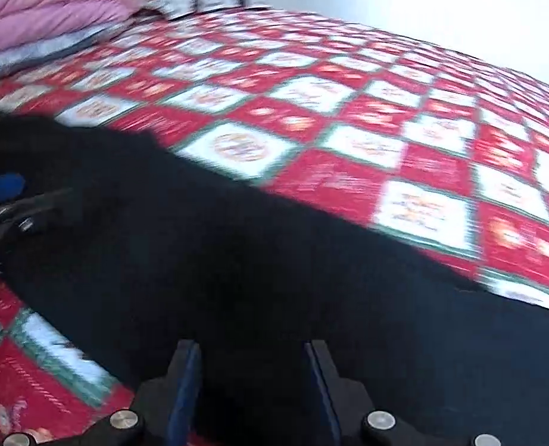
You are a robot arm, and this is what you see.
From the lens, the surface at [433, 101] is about 56.4 centimetres away.
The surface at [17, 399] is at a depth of 15.4 centimetres.
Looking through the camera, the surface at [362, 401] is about 8.4 centimetres away.
